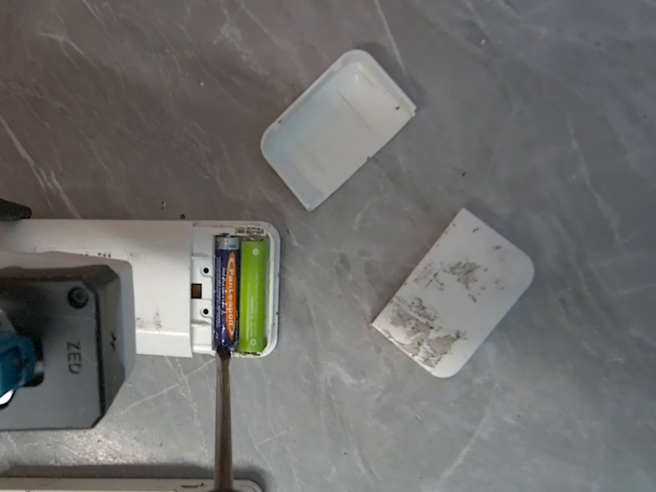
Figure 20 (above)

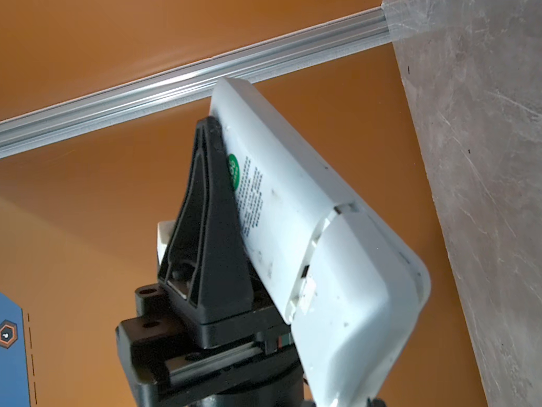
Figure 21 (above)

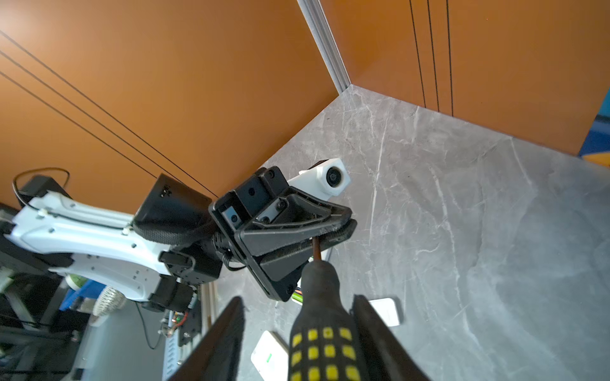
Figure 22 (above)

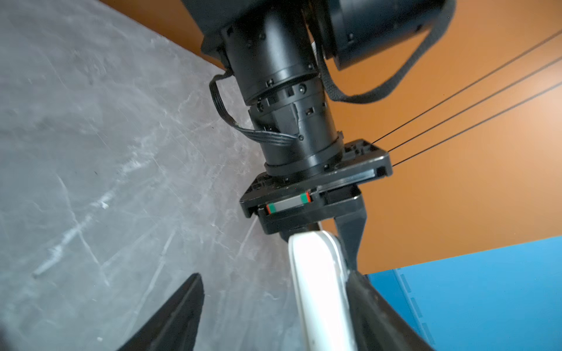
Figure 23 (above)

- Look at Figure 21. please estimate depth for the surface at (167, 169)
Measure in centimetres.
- About 69.5 cm.
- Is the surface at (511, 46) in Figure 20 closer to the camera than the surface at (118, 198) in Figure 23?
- Yes.
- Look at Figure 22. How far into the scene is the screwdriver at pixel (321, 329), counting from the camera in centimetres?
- About 6.7 cm.
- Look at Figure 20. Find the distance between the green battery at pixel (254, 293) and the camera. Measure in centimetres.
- About 19.5 cm.
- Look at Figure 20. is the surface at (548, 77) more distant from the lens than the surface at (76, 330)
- Yes.
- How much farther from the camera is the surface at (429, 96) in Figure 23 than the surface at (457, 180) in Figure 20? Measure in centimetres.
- 22.8 cm.
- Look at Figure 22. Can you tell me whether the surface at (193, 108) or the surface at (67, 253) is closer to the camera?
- The surface at (67, 253).
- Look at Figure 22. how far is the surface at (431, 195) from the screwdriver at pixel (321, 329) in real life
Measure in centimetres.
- About 42.9 cm.
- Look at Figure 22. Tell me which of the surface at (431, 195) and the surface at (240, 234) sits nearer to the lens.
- The surface at (240, 234).
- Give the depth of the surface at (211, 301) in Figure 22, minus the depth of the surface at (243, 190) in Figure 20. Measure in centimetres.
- 34.6 cm.
